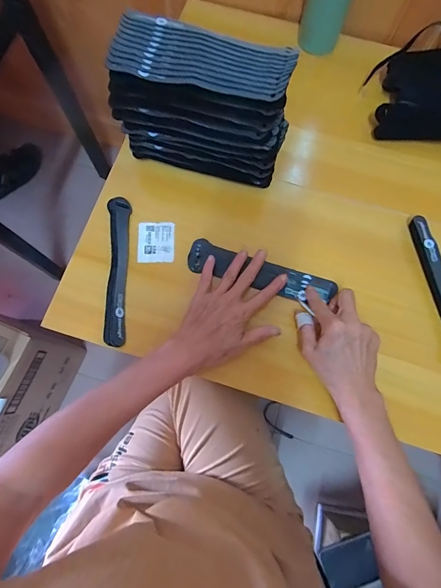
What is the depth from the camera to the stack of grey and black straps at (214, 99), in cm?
43.0
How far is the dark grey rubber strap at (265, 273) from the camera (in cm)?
45.1
